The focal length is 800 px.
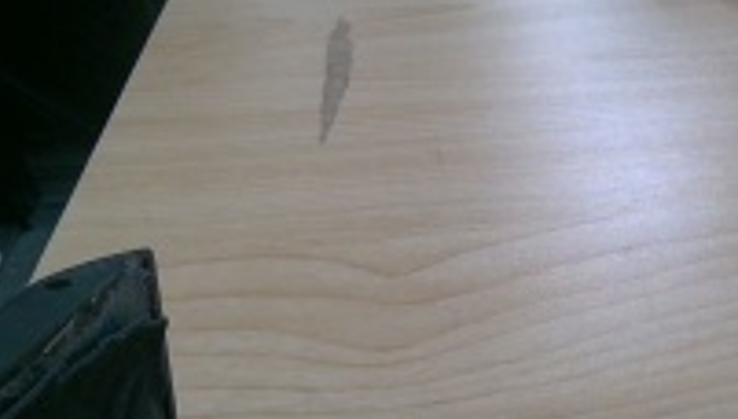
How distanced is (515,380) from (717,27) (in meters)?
0.205

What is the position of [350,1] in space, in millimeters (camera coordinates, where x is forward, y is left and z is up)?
(369, 7, 93)

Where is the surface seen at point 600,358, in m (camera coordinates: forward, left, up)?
(0.184, -0.056, -0.036)

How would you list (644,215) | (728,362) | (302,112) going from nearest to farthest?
1. (728,362)
2. (644,215)
3. (302,112)

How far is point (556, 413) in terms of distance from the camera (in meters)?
0.173

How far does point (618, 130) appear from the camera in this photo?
0.264m

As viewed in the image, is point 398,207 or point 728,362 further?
point 398,207

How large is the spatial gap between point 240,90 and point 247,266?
0.105m

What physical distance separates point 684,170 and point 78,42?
1.041m

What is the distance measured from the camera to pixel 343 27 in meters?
0.349

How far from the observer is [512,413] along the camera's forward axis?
0.174 m

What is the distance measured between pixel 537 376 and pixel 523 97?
13.5cm

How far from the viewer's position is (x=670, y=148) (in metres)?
0.251

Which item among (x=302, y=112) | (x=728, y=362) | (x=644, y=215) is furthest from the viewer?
(x=302, y=112)

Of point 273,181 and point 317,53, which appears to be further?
point 317,53

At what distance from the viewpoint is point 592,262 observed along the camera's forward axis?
21.2 centimetres

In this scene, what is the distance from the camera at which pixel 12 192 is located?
118.7cm

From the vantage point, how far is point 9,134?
46.35 inches

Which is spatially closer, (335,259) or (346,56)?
(335,259)

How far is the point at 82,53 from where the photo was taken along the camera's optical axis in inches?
45.37

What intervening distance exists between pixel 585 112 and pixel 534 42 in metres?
0.057

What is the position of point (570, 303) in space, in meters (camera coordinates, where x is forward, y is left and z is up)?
(0.201, -0.052, -0.024)

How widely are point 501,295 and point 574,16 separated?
6.90 inches
